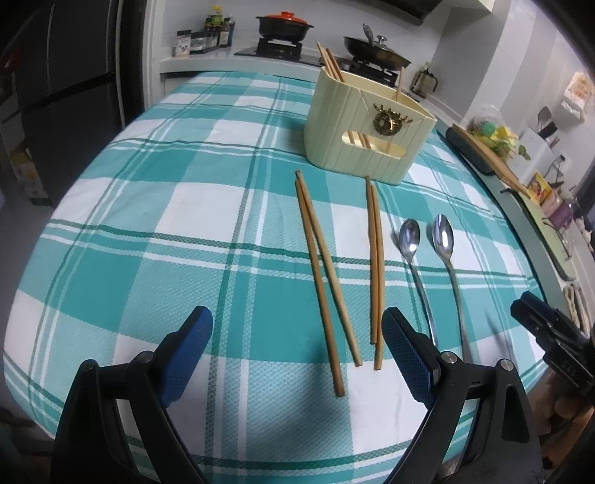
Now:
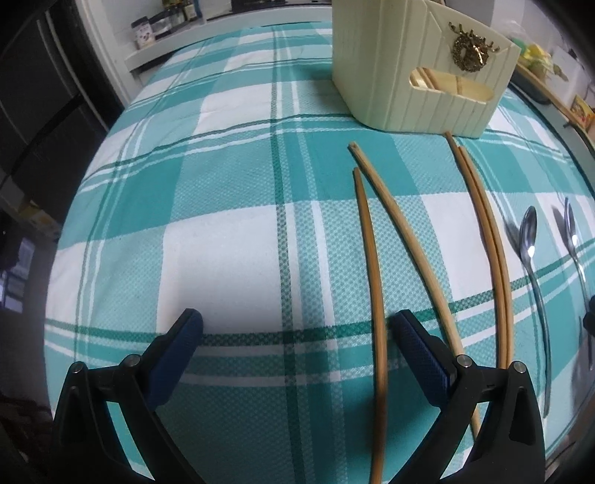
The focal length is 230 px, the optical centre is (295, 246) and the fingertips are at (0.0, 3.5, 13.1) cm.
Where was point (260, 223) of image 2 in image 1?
[233, 194]
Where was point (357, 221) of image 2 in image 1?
[286, 205]
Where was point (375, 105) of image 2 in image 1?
[318, 151]
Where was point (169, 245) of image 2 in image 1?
[177, 192]
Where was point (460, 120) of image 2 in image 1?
[378, 169]
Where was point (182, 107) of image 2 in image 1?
[200, 121]
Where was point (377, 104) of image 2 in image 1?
[319, 151]
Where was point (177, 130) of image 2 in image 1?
[194, 135]
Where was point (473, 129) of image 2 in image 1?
[390, 177]
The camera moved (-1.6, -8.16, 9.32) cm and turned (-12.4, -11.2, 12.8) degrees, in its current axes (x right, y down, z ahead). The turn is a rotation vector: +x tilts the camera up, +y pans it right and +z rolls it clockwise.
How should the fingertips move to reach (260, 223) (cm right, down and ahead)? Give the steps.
Match in image 1: (233, 194)
Lens distortion: small
With the camera's turn undone = (233, 194) rotated by (12.4, 11.2, -12.8) degrees = (261, 153)
Shift in y = 153 − 223 = -70 px
Pixels from centre = 153 − 246 = -93 px
Depth = (focal length × move down − pixels from centre × move ahead) / shift = (230 × (-8.16) − (-93) × 9.32) / (-70) = (-1876.8 − (-866.76)) / (-70) = -1010.04 / (-70) = 14.4 cm
Right of the camera = (x − centre x) × depth / focal length = (260 − 295) × 14.4 / 230 = -2.2 cm
Down from the camera = (y − centre y) × depth / focal length = (223 − 246) × 14.4 / 230 = -1.4 cm
Offset = (right, down, depth) − fingertips = (-2.2, -1.4, 14.4) − (0.0, 3.5, 13.1) = (-2.2, -4.9, 1.3) cm
Would closing now pinch that exact spot? no
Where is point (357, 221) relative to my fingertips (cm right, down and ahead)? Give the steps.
Match in image 1: (286, 205)
Lens distortion: small
With the camera's turn undone = (286, 205) rotated by (12.4, 11.2, -12.8) degrees = (316, 149)
Shift in y = 149 − 221 = -72 px
Pixels from centre = 149 − 246 = -97 px
Depth = (focal length × move down − pixels from centre × move ahead) / shift = (230 × (-8.16) − (-97) × 9.32) / (-72) = (-1876.8 − (-904.04)) / (-72) = -972.76 / (-72) = 13.5 cm
Right of the camera ≈ 3.8 cm
Down from the camera ≈ -1.6 cm
Offset = (right, down, depth) − fingertips = (3.8, -1.6, 13.5) − (0.0, 3.5, 13.1) = (3.8, -5.1, 0.4) cm
Would closing now pinch that exact spot? no
